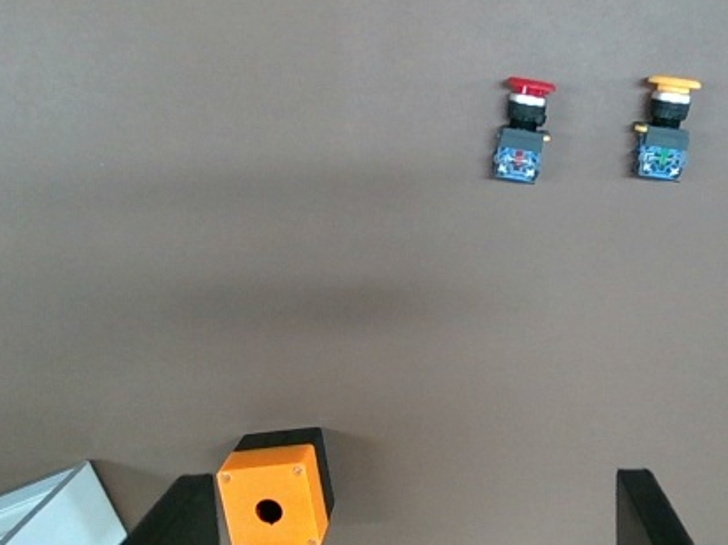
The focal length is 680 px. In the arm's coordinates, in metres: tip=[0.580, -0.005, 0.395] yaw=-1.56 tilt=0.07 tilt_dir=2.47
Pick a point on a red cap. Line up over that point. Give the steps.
Red cap: at (524, 85)
Spot straight below the gripper: (464, 226)
Gap right in the image ≈ 0.047 m
Gap up in the image ≈ 0.111 m
Image right, in the arm's axes = (cos(yaw), sin(yaw)) = (cos(-1.56), sin(-1.56)) = (0.011, -1.000)
Image up, in the arm's axes = (-sin(yaw), cos(yaw)) = (1.000, 0.011)
Move = gap right * image right + gap up * image up = 0.047 * (0.011, -1.000) + 0.111 * (1.000, 0.011) = (0.112, -0.046) m
Goal = tip + move = (0.580, -0.005) + (0.112, -0.046) = (0.692, -0.051) m
Length of the move = sqrt(0.112^2 + (-0.046)^2) = 0.121 m
Lined up to begin with (within 0.02 m)? 0.121 >= 0.02, so no
